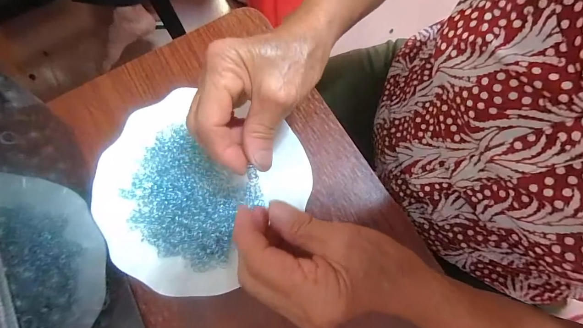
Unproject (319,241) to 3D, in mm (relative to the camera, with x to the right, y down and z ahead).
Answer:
(17, 47, 182)

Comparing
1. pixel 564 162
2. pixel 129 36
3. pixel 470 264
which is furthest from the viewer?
pixel 129 36

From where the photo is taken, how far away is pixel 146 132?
28.6 cm

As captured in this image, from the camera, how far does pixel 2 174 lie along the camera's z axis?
9.96 inches

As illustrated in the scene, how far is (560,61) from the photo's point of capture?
0.560 ft

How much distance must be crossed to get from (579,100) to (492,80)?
0.05m

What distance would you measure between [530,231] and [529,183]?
0.04 m

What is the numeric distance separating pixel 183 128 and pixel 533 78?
0.898ft

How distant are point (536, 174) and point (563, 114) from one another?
39 mm

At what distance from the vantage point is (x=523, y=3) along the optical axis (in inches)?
7.12

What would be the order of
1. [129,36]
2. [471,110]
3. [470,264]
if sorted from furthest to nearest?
[129,36] → [470,264] → [471,110]

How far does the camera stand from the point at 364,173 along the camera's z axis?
0.961 feet

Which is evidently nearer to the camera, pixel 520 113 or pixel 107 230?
pixel 520 113

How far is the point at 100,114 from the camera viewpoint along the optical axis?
1.002 feet

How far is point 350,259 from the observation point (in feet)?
0.56

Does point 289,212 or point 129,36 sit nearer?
point 289,212

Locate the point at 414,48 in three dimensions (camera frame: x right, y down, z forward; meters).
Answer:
(0.151, -0.142, 0.367)

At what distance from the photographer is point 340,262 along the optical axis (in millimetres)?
169

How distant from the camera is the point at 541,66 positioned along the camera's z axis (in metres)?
0.18

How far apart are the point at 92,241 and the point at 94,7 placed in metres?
0.79

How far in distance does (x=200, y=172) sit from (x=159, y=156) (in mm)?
41

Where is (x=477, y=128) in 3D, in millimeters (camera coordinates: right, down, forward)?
(135, -26, 216)

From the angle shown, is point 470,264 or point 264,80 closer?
point 264,80
